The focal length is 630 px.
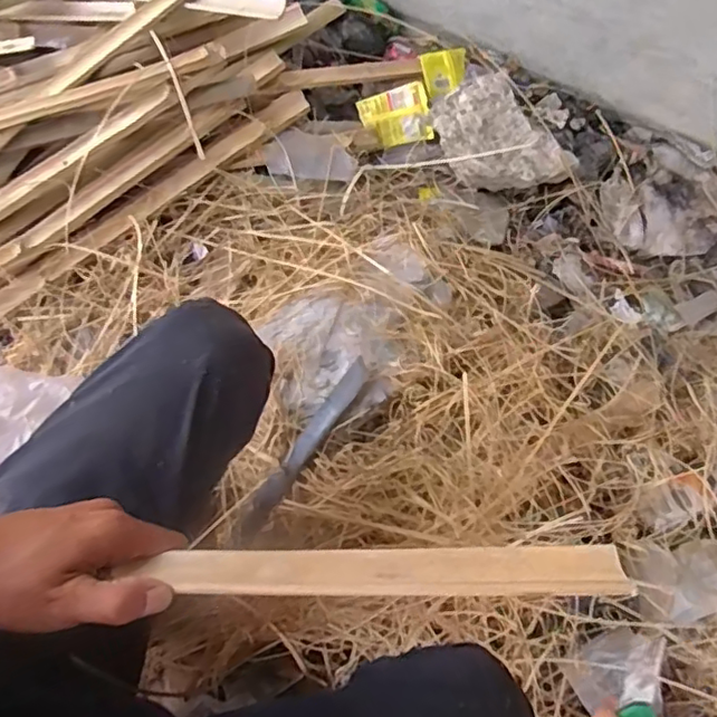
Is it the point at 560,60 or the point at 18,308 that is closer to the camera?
the point at 18,308

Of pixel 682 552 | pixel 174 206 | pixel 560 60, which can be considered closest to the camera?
pixel 682 552

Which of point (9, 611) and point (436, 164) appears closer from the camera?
point (9, 611)

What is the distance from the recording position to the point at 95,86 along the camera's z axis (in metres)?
0.923

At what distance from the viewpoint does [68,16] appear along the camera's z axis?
0.970 metres

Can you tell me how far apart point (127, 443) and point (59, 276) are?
522 millimetres

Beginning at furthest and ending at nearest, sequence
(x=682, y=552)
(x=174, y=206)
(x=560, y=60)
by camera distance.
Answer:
(x=560, y=60), (x=174, y=206), (x=682, y=552)

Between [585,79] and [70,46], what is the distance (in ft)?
2.775

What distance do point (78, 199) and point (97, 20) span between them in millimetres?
294

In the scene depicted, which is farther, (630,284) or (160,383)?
(630,284)

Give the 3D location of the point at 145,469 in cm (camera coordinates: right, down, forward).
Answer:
(-16.7, 8.7, 49.6)

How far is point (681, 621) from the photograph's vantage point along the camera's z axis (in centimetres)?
85.5

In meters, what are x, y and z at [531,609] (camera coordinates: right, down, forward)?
(0.215, 0.312, 0.789)

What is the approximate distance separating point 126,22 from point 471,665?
98.3 centimetres

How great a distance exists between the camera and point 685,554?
893 mm

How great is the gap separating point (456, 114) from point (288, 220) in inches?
12.95

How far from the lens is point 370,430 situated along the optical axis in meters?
0.855

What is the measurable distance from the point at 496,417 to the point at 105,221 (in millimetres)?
633

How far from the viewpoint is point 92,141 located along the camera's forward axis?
3.051 ft

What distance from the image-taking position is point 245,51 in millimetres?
1045

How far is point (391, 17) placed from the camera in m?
1.159

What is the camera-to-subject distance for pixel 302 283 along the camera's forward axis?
0.894m

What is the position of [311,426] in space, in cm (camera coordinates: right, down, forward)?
(-6.3, 8.9, 83.5)
